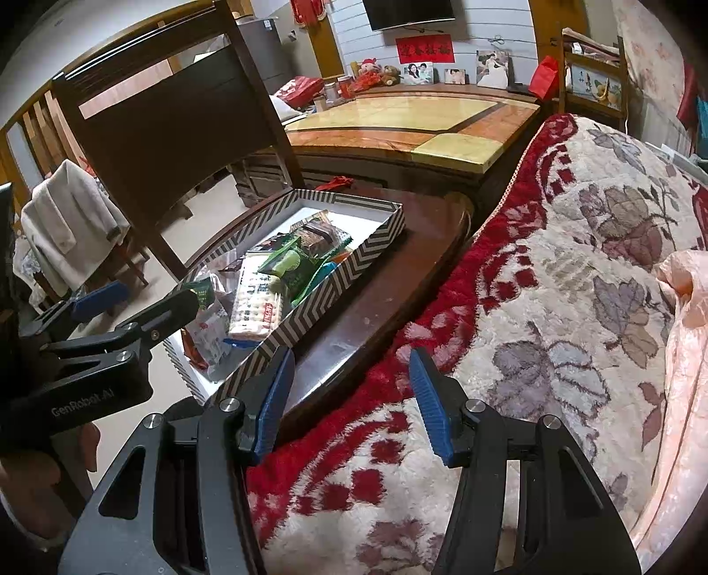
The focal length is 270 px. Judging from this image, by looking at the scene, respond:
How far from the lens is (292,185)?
0.561 metres

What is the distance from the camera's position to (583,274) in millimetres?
243

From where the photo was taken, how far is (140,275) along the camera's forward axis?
4.296 ft

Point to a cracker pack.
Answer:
(256, 304)

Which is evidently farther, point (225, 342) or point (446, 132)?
point (446, 132)

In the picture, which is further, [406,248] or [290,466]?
[406,248]

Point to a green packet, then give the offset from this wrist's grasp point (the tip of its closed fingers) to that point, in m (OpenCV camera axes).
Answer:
(288,267), offset (-0.063, -0.058, 0.136)

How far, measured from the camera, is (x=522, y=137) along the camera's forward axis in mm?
580

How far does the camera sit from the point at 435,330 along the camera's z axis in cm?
26.3

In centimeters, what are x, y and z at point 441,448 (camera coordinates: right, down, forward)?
(2.8, 4.9, 7.1)

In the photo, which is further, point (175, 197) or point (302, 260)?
point (175, 197)

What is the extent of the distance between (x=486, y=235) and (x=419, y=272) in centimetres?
13.5

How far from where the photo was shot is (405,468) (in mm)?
178

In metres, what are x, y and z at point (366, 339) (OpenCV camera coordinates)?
(0.015, 0.048, 0.260)

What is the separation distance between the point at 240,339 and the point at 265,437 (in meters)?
0.208

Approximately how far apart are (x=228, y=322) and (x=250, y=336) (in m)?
0.033

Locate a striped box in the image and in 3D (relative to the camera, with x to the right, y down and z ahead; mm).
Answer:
(336,291), at (-16, 2, 291)

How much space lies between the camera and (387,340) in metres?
0.268

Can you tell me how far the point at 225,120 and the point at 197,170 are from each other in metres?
0.111

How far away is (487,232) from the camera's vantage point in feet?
1.145
